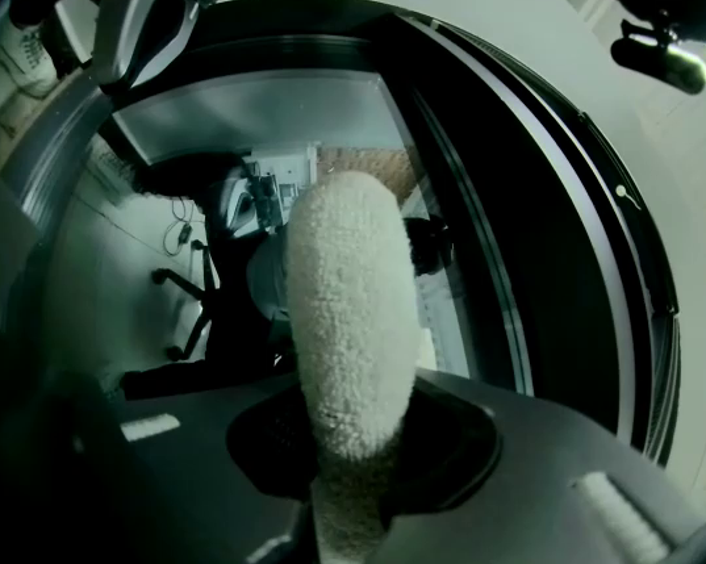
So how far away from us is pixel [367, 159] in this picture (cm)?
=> about 195.5 cm
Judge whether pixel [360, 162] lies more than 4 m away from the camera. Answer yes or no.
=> no
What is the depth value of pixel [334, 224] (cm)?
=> about 5.6 cm
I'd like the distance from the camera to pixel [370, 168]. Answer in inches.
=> about 82.3 in
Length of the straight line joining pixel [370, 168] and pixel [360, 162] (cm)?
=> about 15.7 cm
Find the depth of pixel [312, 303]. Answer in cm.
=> about 5.9 cm
